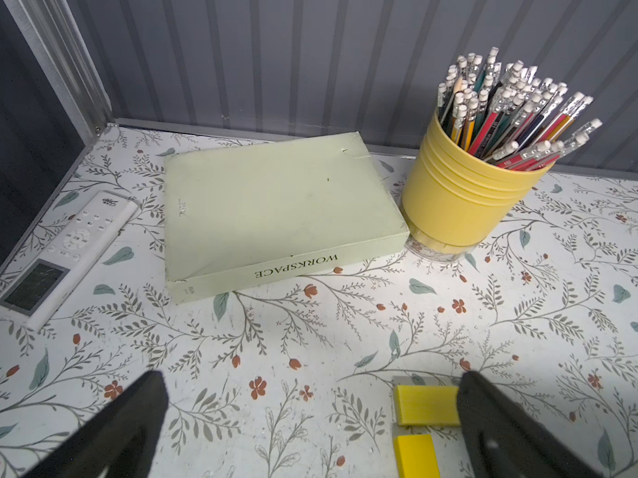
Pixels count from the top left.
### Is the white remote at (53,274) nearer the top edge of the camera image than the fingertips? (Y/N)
Y

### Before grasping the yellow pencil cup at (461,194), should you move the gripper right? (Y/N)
Y

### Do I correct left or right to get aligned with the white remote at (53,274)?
left

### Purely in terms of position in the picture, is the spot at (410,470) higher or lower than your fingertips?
lower

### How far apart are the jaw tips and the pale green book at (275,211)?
27 centimetres

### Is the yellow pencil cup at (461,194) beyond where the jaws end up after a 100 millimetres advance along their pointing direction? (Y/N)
Y

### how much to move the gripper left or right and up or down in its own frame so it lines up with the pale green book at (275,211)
4 centimetres to the left; 7 centimetres down

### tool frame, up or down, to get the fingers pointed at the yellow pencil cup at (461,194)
down

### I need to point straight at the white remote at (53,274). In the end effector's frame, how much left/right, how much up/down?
26 centimetres to the left; 11 centimetres down

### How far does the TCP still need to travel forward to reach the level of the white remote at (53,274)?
19 centimetres

